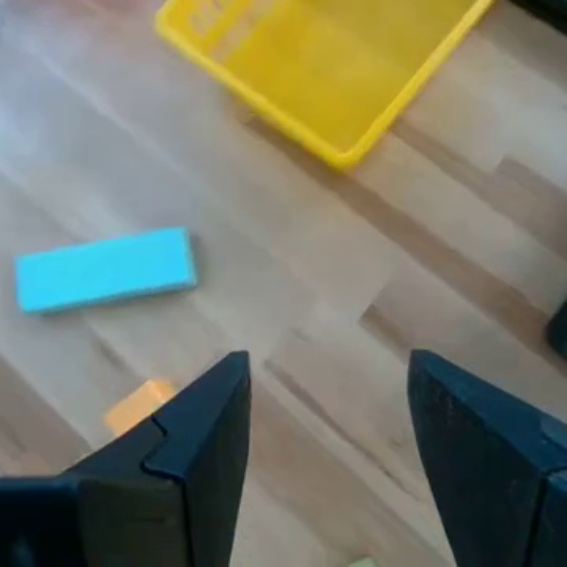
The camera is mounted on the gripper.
Prompt: To line the gripper up with the orange block located at (153, 391) along the image's horizontal axis, should it move left or right?
Response: Left

Prompt: Answer down or up: on screen, which way is the teal block located at (107, 270) from the orange block located at (153, 391)?
Response: Up

Prompt: Quick check: is the teal block located at (107, 270) to the right of the end effector? True or false?
Response: False

